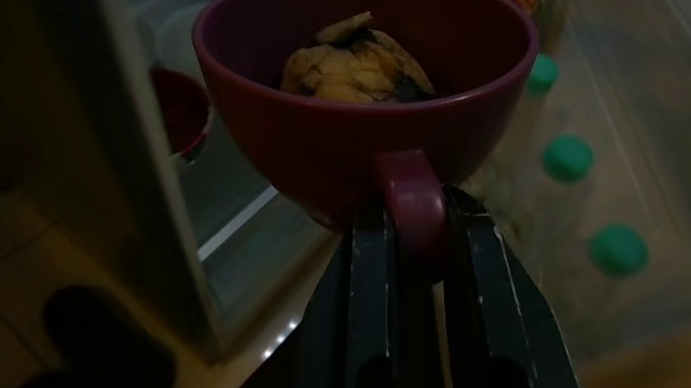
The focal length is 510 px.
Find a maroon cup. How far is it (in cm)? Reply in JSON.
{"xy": [330, 155], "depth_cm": 10.8}
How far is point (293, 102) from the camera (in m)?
0.099
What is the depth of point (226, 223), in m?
0.530
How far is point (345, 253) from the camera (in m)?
0.086
